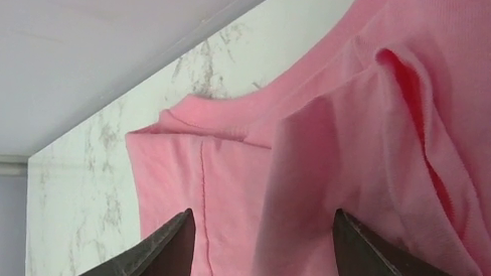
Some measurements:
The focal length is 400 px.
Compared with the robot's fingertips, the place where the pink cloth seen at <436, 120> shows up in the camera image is higher.
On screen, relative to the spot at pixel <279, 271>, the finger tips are higher.
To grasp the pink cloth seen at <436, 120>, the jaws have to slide right.
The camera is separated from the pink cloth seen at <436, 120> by 11 cm.
